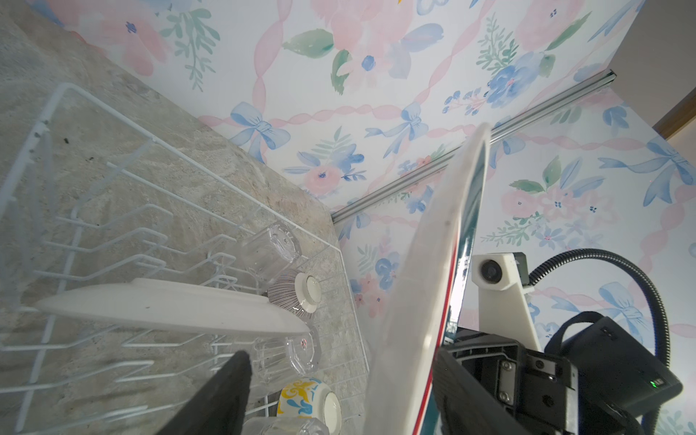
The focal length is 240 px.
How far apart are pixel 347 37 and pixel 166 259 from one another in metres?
0.44

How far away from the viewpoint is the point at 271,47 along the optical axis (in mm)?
411

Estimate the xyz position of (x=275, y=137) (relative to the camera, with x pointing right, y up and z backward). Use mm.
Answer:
(-159, 189, -575)

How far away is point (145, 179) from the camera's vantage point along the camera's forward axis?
1.080 feet

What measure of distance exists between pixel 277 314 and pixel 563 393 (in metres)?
0.22

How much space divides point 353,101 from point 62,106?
46.8 cm

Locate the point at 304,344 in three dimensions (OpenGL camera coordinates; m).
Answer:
(-0.048, -0.145, -0.311)

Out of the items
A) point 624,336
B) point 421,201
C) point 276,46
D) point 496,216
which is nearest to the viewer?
point 624,336

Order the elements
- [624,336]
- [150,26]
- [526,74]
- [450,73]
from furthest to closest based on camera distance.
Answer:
[526,74] → [450,73] → [150,26] → [624,336]

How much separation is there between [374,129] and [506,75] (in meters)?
0.36

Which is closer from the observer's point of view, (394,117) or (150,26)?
(150,26)

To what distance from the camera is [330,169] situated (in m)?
0.75

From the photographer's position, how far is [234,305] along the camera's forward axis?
173 mm

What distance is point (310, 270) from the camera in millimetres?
629

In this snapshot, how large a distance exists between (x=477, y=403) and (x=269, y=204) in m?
0.56

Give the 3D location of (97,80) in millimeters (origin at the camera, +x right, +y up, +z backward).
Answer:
(-326, 178, -322)

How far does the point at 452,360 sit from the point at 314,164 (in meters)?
0.66

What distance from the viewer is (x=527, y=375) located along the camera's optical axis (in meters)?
0.19

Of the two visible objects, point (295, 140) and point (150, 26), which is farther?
point (295, 140)

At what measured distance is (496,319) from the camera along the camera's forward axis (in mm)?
232

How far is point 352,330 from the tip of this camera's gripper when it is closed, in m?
0.67

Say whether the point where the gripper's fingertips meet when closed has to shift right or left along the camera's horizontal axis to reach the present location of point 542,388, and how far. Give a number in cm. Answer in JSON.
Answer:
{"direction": "right", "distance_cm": 15.2}

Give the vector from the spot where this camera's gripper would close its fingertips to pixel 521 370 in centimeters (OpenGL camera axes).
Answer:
(14.5, -5.9, -10.0)

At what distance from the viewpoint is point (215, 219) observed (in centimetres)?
41.2

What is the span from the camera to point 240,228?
0.46 meters

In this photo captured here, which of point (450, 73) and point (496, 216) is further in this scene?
point (496, 216)

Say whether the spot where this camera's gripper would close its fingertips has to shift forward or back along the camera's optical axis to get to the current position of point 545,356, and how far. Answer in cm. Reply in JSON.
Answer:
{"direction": "forward", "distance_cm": 9.9}
